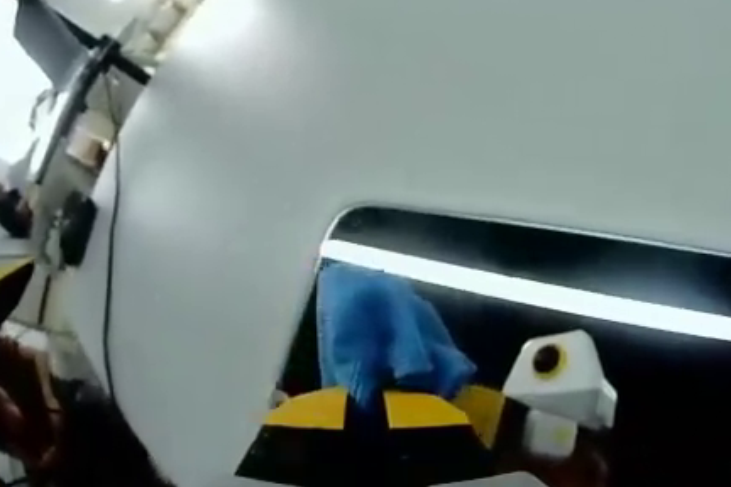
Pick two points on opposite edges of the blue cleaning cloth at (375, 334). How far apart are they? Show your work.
Physical size ≈ 4.2 cm
Edge pixels: (319, 339), (445, 329)
Size in the image = √((445 - 319)² + (339 - 329)²) = 126 px
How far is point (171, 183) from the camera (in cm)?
29.5
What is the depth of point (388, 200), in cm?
16.6
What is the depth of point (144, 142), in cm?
38.5
